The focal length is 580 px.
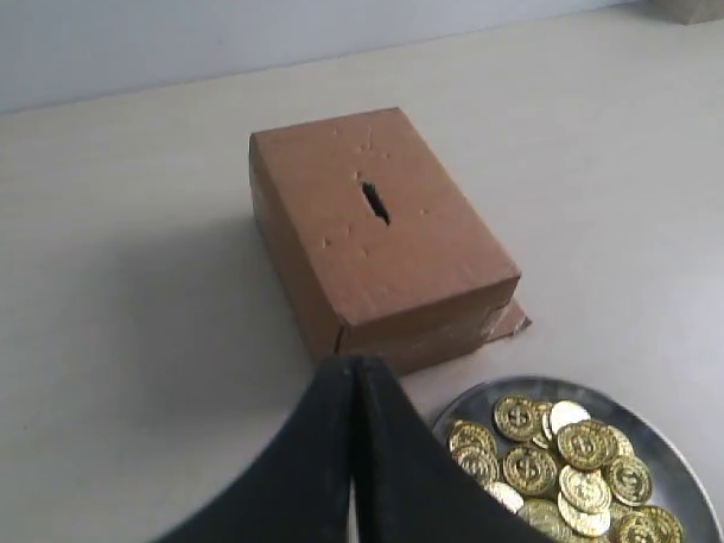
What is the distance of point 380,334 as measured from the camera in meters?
0.378

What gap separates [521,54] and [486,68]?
0.210ft

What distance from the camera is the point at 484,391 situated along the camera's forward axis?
449 mm

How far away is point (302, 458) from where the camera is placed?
80mm

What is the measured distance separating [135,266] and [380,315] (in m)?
0.243

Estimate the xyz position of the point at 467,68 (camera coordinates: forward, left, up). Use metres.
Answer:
(0.723, -0.131, 0.254)

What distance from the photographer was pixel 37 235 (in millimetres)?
504

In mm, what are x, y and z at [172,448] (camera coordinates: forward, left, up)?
(405, 129, -120)

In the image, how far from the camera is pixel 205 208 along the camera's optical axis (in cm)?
54.0

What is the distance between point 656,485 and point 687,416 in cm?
6.8

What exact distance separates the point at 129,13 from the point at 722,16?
819 millimetres

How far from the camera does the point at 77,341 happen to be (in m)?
0.447

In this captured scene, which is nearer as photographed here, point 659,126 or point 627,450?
point 627,450

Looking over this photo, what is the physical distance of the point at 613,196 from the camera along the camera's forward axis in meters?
0.601

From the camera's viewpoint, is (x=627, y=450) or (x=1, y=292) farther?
(x=1, y=292)

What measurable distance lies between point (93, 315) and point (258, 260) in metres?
0.136

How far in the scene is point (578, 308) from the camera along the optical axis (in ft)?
1.671

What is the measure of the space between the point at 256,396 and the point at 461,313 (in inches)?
6.33

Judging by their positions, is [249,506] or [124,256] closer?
[249,506]

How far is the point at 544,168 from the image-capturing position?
61.9 centimetres

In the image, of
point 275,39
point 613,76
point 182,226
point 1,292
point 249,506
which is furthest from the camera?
point 613,76

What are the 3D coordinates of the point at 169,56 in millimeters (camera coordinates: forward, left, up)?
(619, 207, 231)

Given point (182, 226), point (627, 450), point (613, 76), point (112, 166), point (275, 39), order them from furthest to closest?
point (613, 76)
point (275, 39)
point (112, 166)
point (182, 226)
point (627, 450)
